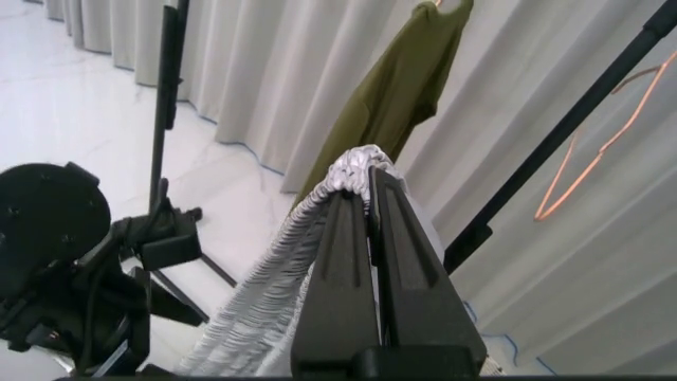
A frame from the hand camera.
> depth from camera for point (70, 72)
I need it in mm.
1546mm
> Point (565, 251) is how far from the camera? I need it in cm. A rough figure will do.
108cm
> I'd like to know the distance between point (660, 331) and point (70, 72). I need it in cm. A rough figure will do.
249cm
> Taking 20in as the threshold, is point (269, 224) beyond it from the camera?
yes
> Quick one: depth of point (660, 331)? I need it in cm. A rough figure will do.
106cm
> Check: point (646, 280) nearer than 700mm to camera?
no
